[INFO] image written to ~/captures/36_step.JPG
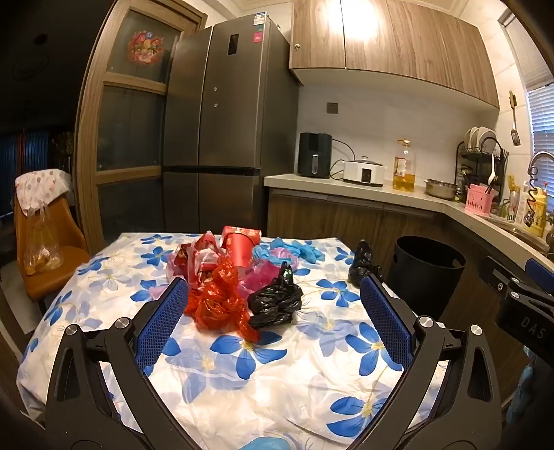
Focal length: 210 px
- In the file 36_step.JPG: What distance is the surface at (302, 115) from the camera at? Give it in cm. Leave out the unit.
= 150.3
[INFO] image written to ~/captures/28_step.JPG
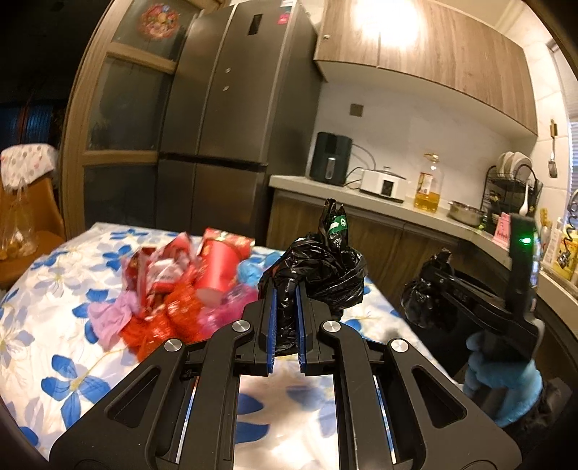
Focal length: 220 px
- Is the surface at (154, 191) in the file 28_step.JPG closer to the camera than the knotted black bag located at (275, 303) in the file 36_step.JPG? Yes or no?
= no
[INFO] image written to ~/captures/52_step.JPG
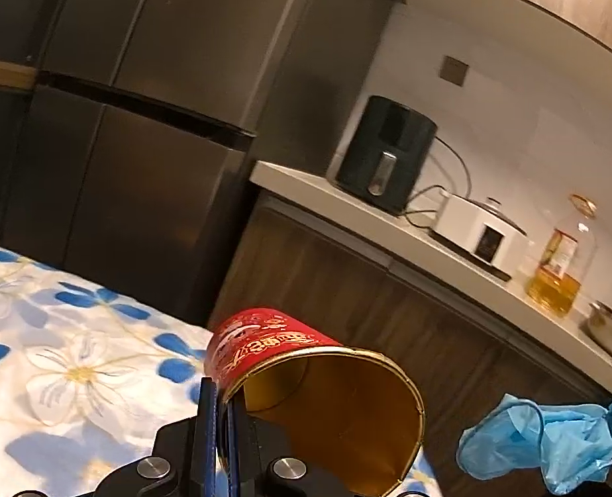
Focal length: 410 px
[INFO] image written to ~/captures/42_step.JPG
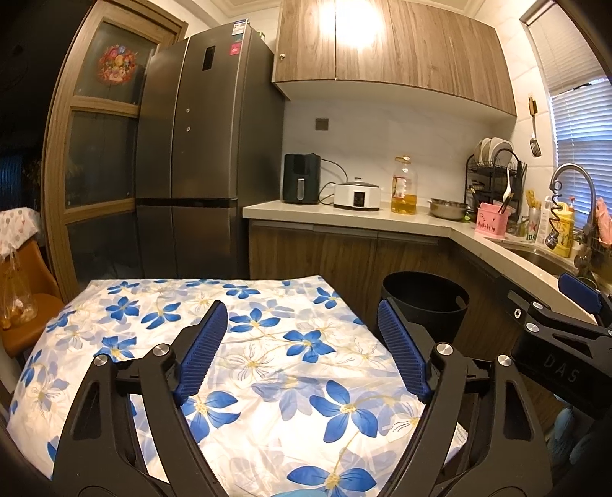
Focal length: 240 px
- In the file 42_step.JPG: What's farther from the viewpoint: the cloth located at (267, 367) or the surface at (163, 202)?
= surface at (163, 202)
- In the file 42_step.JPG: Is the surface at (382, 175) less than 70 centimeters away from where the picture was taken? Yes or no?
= no
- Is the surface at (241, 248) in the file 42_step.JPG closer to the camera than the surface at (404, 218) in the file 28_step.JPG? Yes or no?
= no
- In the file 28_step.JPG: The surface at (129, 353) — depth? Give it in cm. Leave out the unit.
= 16.6
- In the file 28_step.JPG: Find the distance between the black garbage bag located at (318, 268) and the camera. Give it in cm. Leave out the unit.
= 12.7
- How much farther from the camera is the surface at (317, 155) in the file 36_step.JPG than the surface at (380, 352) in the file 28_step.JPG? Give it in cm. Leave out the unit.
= 122.0
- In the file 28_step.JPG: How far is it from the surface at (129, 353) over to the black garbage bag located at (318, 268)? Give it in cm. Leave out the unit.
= 22.6
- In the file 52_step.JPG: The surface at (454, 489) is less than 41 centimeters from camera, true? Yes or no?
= no
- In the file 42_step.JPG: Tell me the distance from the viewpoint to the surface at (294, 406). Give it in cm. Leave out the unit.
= 26.4
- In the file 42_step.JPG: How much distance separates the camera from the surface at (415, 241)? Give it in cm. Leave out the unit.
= 96.6
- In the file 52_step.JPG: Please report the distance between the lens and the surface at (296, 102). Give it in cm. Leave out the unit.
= 89.5
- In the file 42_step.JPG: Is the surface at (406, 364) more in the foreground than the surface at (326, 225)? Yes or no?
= yes
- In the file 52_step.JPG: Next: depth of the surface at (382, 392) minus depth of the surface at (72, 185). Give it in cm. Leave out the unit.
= -73.8
